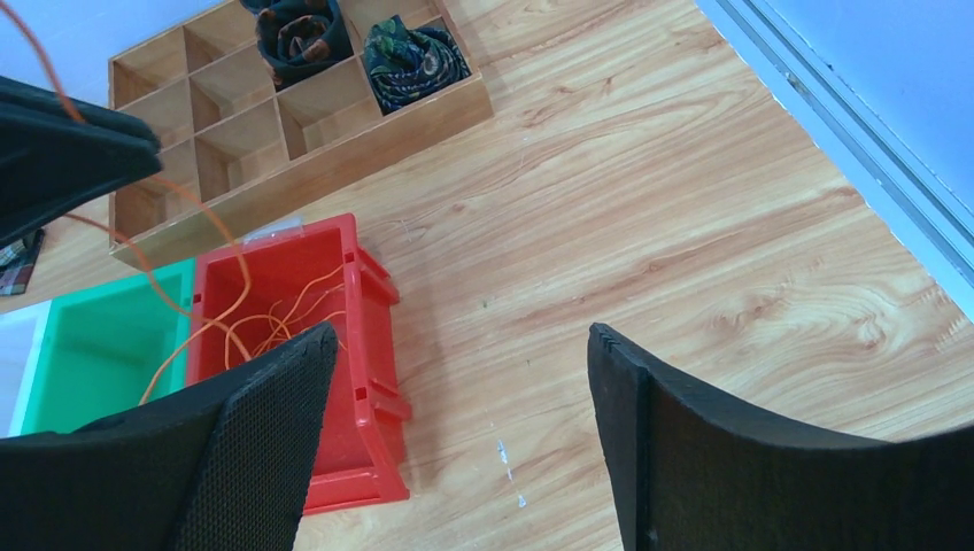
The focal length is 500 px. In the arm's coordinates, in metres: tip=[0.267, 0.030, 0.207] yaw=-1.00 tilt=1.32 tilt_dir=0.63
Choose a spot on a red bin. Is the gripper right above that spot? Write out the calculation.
Red bin: pixel (368, 299)
Going straight down, the gripper lands at: (547, 430)
Gap right in the picture ~ -0.107 m
Gap up in the picture ~ 0.079 m
Picture right, in the arm's axes = (cos(yaw), sin(yaw)) = (cos(-1.00), sin(-1.00)) = (0.540, -0.841)
Picture up, in the arm's axes = (-sin(yaw), cos(yaw)) = (0.841, 0.540)
Move = gap right * picture right + gap up * picture up = -0.107 * (0.540, -0.841) + 0.079 * (0.841, 0.540) = (0.009, 0.133) m
Target = tip + move = (0.267, 0.030) + (0.009, 0.133) = (0.276, 0.163) m
Length of the move = sqrt(0.009**2 + 0.133**2) = 0.133 m
Lined up (within 0.02 m)? 0.133 >= 0.02, so no
